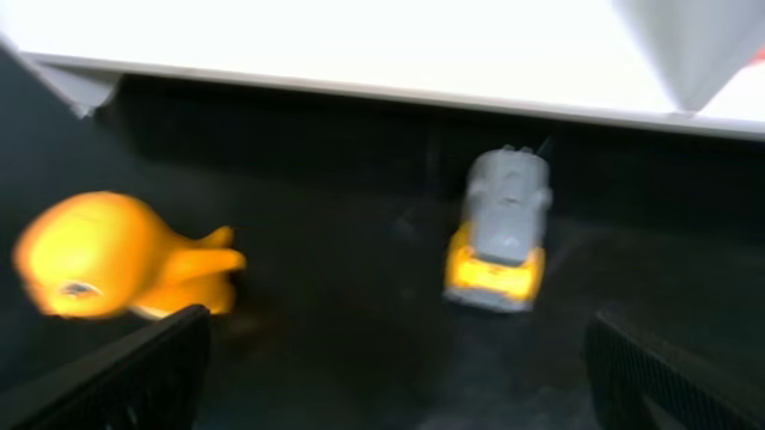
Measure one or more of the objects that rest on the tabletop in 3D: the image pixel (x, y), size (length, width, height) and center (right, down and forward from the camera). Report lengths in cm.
- yellow gray toy car: [496, 256]; [9.9, 6.1, 7.3]; [8.2, 1.5, 28.3] cm

